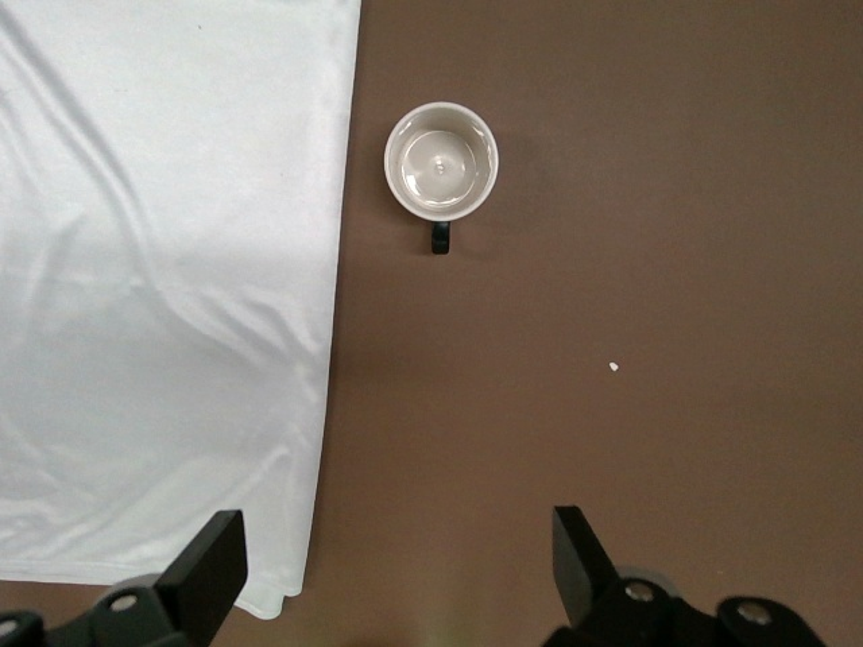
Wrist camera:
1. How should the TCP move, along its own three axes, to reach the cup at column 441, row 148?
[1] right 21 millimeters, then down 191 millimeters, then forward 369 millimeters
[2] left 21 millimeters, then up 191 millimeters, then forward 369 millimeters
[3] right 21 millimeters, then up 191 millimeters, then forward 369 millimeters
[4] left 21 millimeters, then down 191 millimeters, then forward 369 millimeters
[3]
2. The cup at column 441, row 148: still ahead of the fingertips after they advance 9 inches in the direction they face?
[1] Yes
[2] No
[1]
